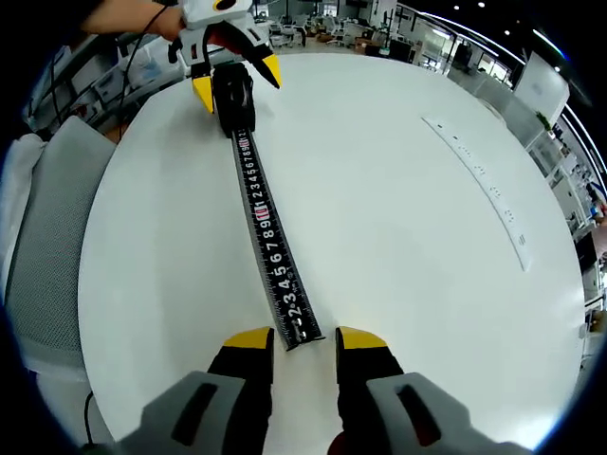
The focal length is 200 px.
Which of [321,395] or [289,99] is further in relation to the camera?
[289,99]

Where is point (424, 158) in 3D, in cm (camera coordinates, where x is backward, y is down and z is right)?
(-21.4, -9.7, 15.1)

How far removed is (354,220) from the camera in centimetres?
17.0

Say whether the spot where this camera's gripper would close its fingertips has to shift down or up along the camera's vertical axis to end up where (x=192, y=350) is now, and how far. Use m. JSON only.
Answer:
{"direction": "down", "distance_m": 0.028}

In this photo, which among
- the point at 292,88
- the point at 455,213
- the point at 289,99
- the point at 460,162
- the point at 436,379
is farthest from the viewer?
the point at 292,88

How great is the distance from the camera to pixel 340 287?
5.70 inches

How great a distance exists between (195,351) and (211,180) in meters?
0.162

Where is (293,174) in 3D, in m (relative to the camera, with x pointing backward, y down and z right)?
(-0.191, -0.058, -0.014)

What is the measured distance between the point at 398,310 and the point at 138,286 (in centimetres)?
22.9

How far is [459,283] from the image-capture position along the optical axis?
0.145 m

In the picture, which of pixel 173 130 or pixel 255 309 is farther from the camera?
pixel 173 130

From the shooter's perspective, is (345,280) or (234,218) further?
(234,218)

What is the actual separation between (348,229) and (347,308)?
6.4cm

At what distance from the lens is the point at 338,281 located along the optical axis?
14.7cm

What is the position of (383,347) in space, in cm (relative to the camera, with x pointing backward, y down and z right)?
(-8.1, 5.5, 3.7)

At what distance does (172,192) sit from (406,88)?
50.2cm

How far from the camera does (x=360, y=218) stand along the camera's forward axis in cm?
17.1

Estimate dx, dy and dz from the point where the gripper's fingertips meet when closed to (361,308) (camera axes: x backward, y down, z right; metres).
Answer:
(-0.012, -0.007, 0.036)

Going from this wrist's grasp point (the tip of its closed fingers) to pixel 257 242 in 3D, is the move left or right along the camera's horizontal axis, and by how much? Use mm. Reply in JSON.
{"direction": "left", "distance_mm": 41}

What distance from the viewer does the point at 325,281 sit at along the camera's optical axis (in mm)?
146

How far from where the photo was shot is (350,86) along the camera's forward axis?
301mm

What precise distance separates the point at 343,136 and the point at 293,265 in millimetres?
174

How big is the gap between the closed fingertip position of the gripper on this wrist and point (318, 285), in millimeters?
31

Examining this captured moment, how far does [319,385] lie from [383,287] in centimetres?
8.9

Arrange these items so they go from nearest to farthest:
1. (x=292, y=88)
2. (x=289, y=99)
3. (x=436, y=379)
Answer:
1. (x=436, y=379)
2. (x=289, y=99)
3. (x=292, y=88)

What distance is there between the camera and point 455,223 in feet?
0.569

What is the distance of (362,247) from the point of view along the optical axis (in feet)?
0.522
